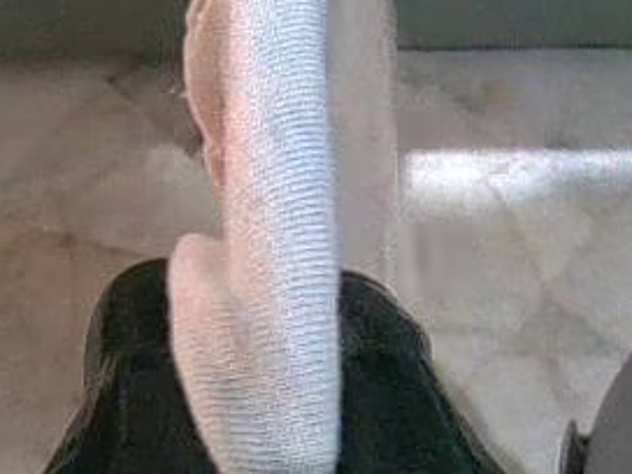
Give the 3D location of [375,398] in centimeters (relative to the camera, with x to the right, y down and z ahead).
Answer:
(0.4, 1.2, 7.0)

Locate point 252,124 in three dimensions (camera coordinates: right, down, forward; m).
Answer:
(-0.005, -0.009, 0.072)

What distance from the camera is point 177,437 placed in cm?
6.4

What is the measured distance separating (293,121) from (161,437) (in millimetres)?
26

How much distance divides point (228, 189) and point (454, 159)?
98.5 centimetres

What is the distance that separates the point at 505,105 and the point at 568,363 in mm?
301

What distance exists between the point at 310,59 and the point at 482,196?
95.5 cm

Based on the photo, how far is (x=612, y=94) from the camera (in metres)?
1.064

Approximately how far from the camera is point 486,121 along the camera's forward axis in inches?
41.69

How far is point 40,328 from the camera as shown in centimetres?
93.7

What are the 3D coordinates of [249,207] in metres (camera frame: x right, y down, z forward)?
(-0.005, -0.002, 0.070)

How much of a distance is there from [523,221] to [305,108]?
946 mm

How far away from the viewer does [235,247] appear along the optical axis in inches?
2.74

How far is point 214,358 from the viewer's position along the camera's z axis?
67 mm

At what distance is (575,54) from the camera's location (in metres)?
1.092

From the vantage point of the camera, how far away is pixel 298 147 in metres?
0.072

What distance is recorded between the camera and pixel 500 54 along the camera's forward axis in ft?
3.598
